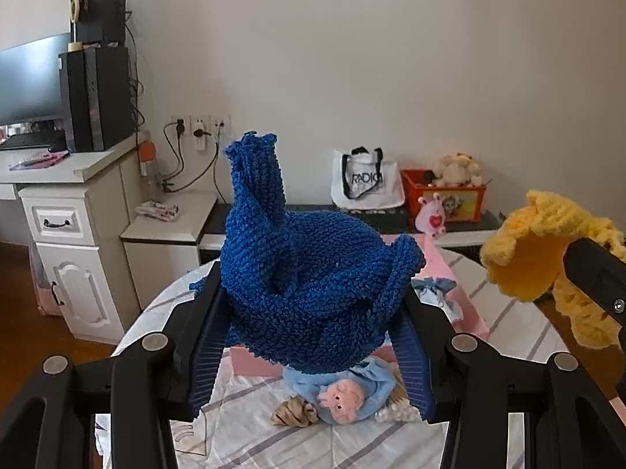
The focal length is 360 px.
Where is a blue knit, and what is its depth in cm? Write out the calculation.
Pixel: (304, 286)
Endpoints: (225, 221), (383, 339)
Span in pixels = sqrt((383 - 225)^2 + (339 - 221)^2) = 197 px
Real span ≈ 6.0 cm
Depth = focal length * real span / span in pixels = 360 * 6.0 / 197 = 11.0 cm
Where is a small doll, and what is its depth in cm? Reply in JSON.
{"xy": [351, 396], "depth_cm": 33.2}
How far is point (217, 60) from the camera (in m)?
1.584
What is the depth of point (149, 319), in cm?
43.6
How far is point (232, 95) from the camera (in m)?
1.645
